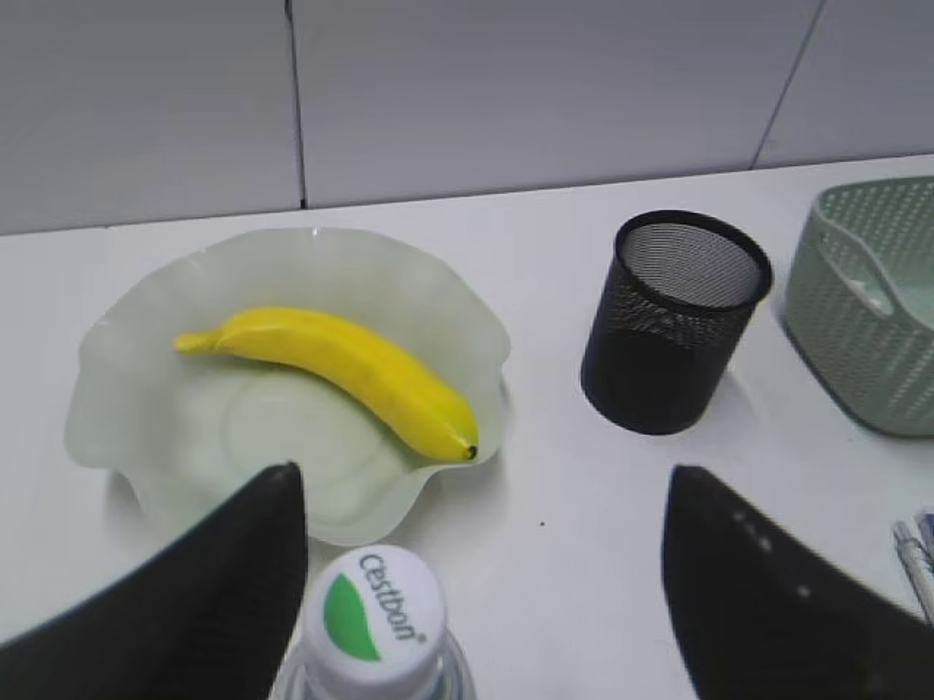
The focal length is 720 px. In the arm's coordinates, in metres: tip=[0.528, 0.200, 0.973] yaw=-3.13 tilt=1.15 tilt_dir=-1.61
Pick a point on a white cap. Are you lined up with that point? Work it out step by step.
White cap: at (375, 619)
Where the gripper would land if it went straight down: (457, 636)
Offset right in the picture ≈ -0.017 m
Offset up in the picture ≈ 0.003 m
Picture right, in the arm's axes = (cos(yaw), sin(yaw)) = (cos(-3.13), sin(-3.13)) = (-1.000, -0.012)
Picture up, in the arm's axes = (-sin(yaw), cos(yaw)) = (0.012, -1.000)
Move = offset right * picture right + offset up * picture up = -0.017 * (-1.000, -0.012) + 0.003 * (0.012, -1.000) = (0.017, -0.003) m
Goal = tip + move = (0.528, 0.200) + (0.017, -0.003) = (0.545, 0.197) m
Length of the move = sqrt(0.017^2 + (-0.003)^2) = 0.017 m
Lined up (within 0.02 m)? 0.017 < 0.02, so yes
